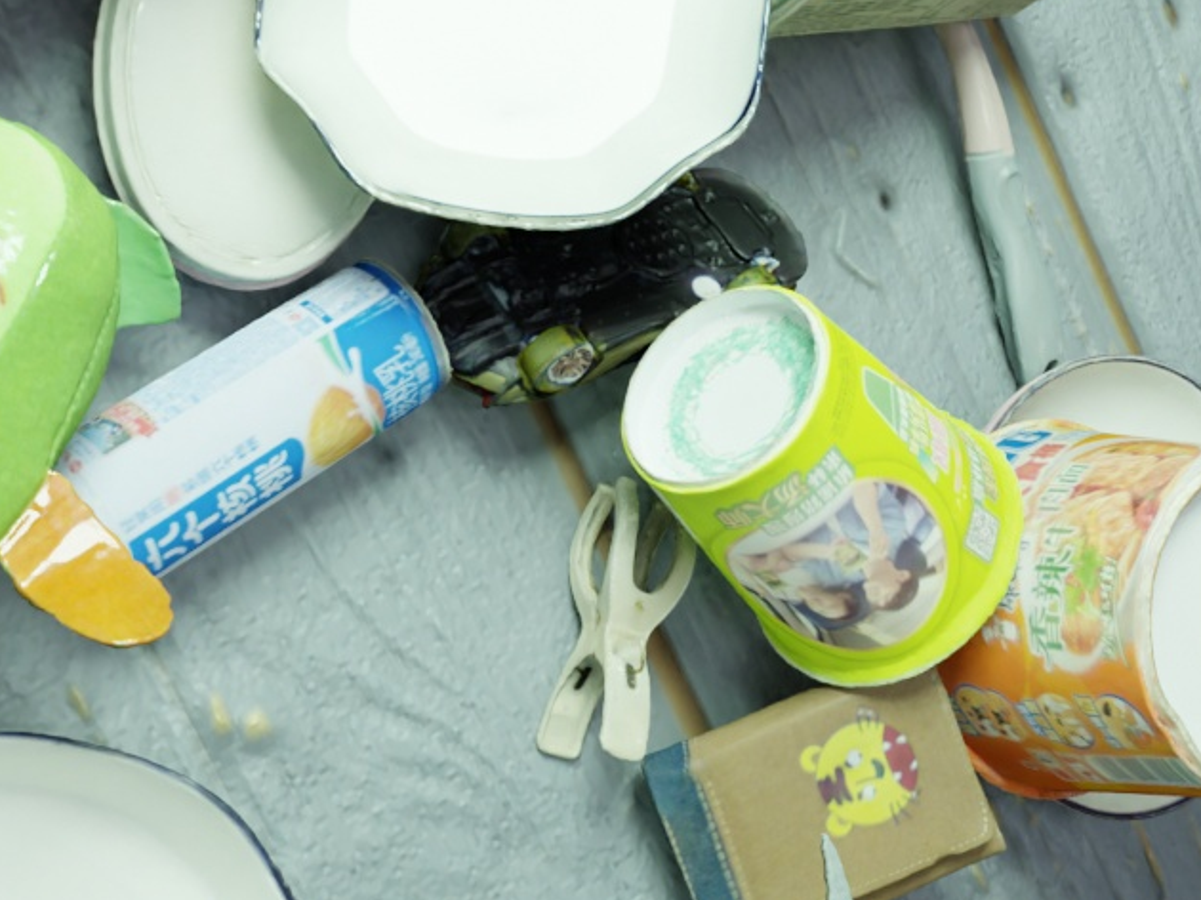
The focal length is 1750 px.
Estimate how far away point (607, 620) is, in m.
0.613
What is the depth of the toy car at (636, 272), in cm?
63.8
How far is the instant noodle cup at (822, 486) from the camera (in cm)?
61.2
